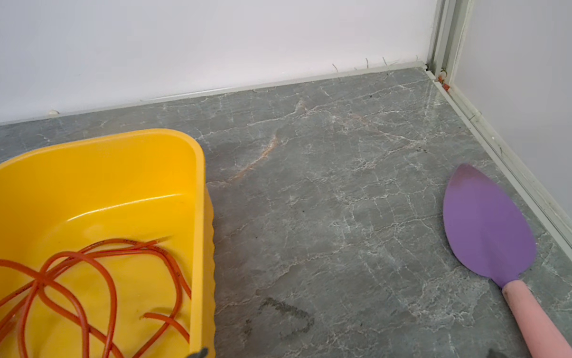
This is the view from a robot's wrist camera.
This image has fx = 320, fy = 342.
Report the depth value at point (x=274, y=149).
13.8 inches.

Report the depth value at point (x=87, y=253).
11.4 inches.

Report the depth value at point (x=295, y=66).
18.3 inches.

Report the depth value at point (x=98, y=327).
9.7 inches.

